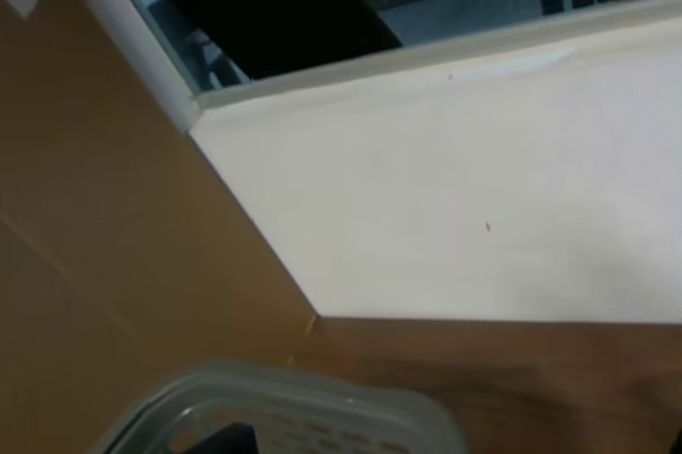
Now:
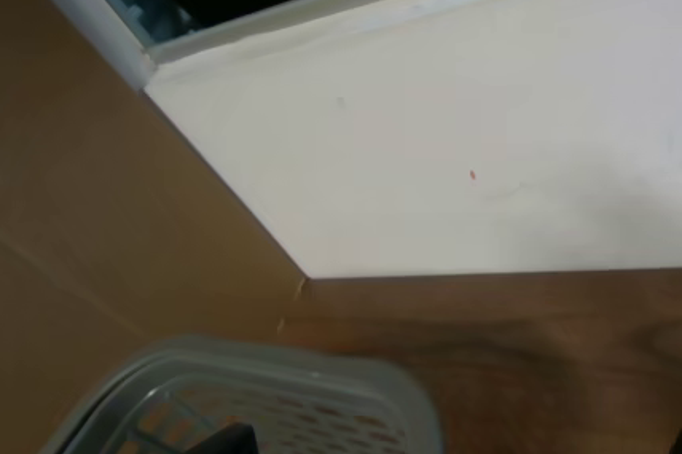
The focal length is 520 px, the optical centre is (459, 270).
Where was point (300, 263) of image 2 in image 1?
[312, 301]
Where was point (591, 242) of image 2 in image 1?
[594, 296]
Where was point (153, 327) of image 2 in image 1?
[173, 353]
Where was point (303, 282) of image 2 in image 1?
[314, 319]
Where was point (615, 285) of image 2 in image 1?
[615, 338]
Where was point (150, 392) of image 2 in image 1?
[183, 412]
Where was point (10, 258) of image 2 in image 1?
[55, 280]
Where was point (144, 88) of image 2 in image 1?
[189, 131]
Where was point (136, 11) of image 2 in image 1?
[190, 63]
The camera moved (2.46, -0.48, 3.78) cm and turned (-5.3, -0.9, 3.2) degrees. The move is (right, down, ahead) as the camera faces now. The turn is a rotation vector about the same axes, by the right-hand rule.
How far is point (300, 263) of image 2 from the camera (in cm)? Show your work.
Same point in image 1: (312, 301)
Lens distortion: small
Corrected for the turn = (312, 301) rotated by (5.3, 0.9, -3.2) degrees = (322, 261)
Shift in x = 322 − 300 = 22 px
Pixels from centre = 322 − 459 = -137 px
Depth = (focal length × move right − pixels from centre × move ahead) ÷ shift = (520 × 2.46 − (-137) × 3.78) ÷ 22 = (1279.2 − (-517.86)) ÷ 22 = 1797.06 ÷ 22 = 81.7 cm
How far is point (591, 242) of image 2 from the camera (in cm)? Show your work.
Same point in image 1: (594, 296)
Lens distortion: small
Corrected for the turn = (594, 296) rotated by (5.3, 0.9, -3.2) degrees = (603, 240)
Shift in x = 603 − 591 = 12 px
Pixels from centre = 603 − 459 = 144 px
Depth = (focal length × move right − pixels from centre × move ahead) ÷ shift = (520 × 2.46 − 144 × 3.78) ÷ 12 = (1279.2 − 544.32) ÷ 12 = 734.88 ÷ 12 = 61.2 cm
